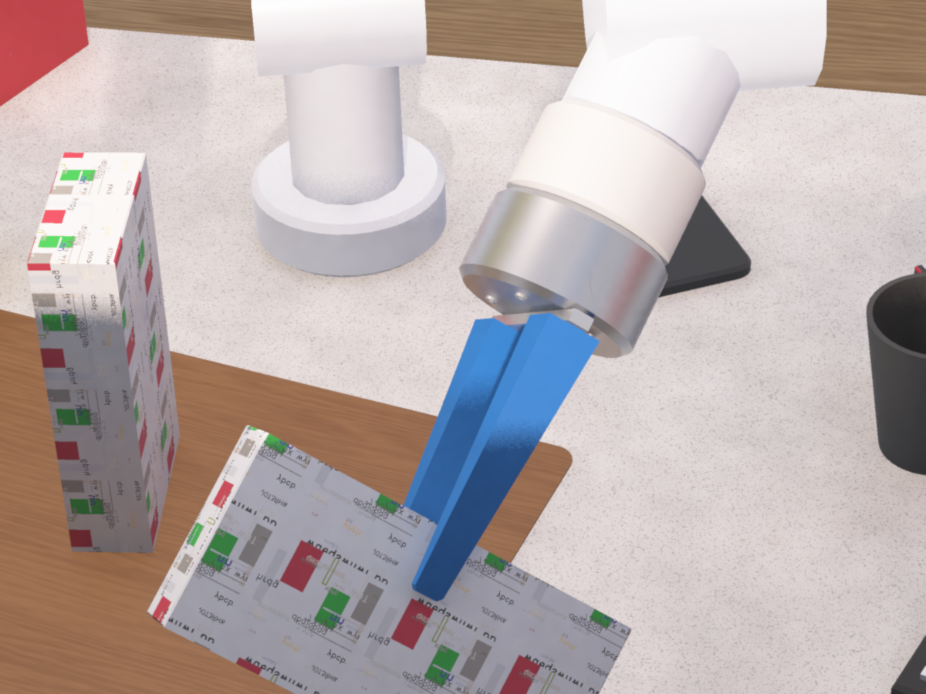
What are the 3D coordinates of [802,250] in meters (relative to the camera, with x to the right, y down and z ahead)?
(0.186, -0.053, 1.459)

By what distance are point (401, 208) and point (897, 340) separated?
0.289 meters

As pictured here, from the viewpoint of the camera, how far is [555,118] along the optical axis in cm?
106.5

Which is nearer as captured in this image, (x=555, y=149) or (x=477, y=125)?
(x=555, y=149)

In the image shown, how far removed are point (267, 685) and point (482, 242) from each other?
0.846 feet

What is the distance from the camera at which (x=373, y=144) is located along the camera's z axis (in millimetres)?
1427

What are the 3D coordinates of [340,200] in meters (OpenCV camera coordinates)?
(-0.067, -0.080, 1.444)

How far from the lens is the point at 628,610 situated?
1231 mm

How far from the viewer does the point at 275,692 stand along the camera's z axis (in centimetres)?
119.3

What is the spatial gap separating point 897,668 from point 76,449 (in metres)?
0.390

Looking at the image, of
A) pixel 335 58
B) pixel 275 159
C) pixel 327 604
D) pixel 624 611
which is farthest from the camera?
pixel 275 159

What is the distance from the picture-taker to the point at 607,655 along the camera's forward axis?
1.058m

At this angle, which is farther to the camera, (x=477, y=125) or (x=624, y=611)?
(x=477, y=125)

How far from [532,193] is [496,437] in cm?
9.9

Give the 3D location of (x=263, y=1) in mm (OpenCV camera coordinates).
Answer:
(-102, -177, 1360)

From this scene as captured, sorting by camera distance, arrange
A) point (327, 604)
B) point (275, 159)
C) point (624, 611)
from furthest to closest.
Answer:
point (275, 159) > point (624, 611) > point (327, 604)

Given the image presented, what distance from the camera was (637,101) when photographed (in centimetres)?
105.8

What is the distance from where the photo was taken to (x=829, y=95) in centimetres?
158.8

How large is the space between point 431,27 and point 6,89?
1964 mm

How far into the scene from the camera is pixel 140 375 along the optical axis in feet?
4.046

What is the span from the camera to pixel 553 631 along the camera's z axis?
1.051 metres

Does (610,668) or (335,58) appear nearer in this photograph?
(610,668)

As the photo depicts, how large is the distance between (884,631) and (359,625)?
0.300 m
